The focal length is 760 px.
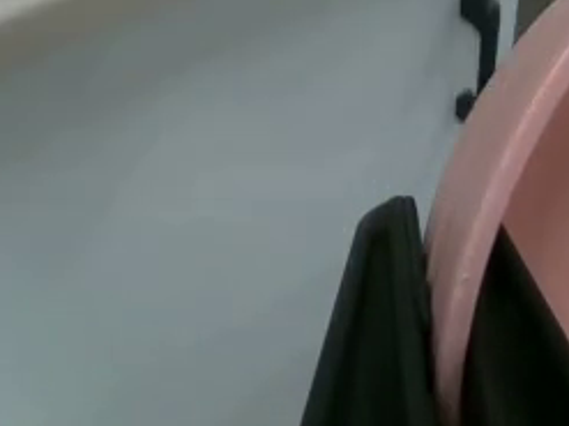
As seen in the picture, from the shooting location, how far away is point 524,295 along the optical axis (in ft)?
0.304

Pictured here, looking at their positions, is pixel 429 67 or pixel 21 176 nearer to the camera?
pixel 21 176

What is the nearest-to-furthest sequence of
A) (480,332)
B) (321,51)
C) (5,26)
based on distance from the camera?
(480,332)
(5,26)
(321,51)

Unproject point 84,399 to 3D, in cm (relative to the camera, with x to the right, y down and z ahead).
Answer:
(-12.6, 11.9, 49.1)

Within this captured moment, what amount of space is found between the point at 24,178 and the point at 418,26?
0.219m

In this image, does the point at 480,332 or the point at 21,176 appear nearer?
the point at 480,332

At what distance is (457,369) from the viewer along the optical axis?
0.089 meters

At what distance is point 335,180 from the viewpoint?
0.474m

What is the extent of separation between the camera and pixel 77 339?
44.7 centimetres

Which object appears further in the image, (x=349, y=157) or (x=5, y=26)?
(x=349, y=157)

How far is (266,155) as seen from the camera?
0.426 meters

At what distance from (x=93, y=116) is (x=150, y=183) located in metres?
0.055

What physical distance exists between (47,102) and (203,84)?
7.2 cm

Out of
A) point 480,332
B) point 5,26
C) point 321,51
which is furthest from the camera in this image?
point 321,51

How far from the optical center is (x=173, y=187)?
1.330 feet

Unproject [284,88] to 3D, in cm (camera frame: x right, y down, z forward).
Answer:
(0.1, -6.4, 40.0)

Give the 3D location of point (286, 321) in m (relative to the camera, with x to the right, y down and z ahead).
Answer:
(0.002, 0.080, 0.555)

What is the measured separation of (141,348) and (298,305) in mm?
119

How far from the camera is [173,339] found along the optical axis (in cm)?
49.5

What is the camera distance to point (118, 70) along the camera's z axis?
343mm

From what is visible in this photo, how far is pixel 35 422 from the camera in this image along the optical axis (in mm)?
478

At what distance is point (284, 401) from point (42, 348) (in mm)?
258
